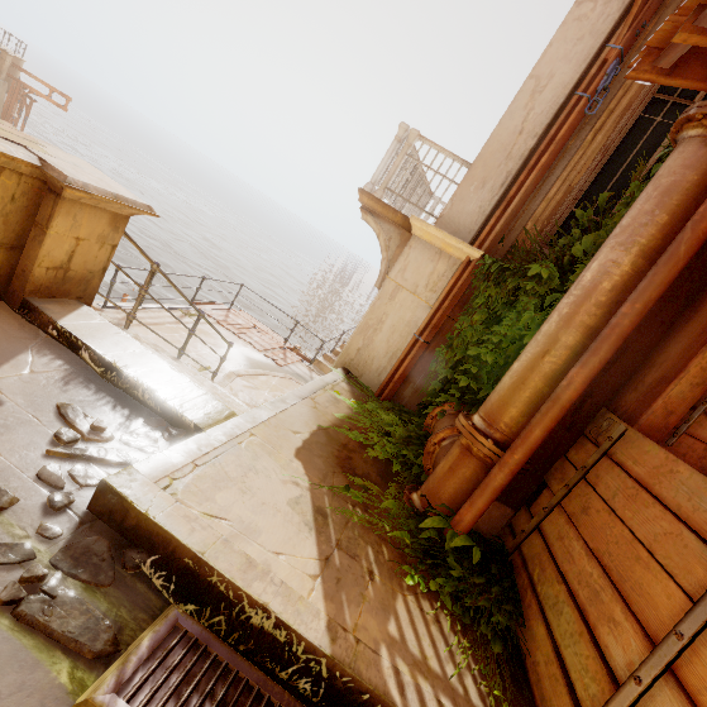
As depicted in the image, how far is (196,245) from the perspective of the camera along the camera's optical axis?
56.5 metres

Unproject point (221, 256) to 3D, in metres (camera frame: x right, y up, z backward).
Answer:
(-18.86, 13.88, -60.15)

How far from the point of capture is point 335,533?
265cm

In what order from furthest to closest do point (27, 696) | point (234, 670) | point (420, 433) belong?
point (420, 433) → point (234, 670) → point (27, 696)

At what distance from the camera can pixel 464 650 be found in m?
2.28

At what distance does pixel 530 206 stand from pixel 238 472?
498 centimetres

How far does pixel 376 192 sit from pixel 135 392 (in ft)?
15.6

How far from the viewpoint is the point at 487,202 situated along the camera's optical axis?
5.65 m

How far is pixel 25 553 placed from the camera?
173 centimetres

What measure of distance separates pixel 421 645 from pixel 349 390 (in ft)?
11.7

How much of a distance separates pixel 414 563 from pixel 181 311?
1013 centimetres

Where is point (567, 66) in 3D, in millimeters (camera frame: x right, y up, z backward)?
(2778, 3696, -5321)

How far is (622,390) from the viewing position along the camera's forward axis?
11.1 feet

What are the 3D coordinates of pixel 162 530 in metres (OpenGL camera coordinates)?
(-0.93, -0.87, -1.98)

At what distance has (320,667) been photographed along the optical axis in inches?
72.4

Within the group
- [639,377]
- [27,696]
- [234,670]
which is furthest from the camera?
[639,377]

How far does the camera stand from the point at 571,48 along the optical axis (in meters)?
5.33

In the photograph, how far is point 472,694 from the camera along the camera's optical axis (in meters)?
2.05

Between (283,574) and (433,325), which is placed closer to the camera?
(283,574)

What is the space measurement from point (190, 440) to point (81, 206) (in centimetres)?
208

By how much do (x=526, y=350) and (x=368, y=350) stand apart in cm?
318

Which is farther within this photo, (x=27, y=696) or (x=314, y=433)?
(x=314, y=433)

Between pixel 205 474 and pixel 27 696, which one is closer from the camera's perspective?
pixel 27 696
